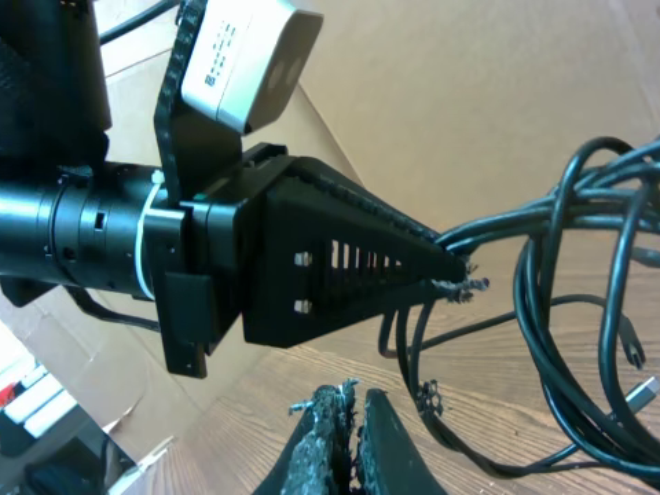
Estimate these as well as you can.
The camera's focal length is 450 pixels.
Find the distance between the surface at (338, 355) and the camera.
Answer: about 31.0 in
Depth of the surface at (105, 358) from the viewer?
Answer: about 33.8 in
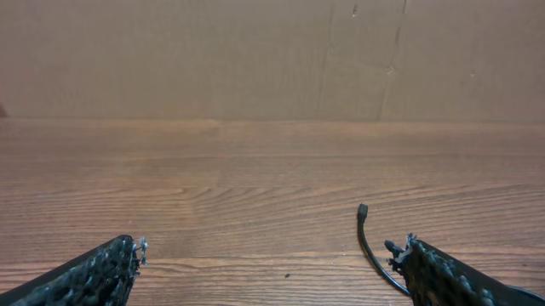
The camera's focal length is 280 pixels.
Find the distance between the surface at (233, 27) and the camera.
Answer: about 20.8 in
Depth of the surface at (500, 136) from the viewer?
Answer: about 23.4 in
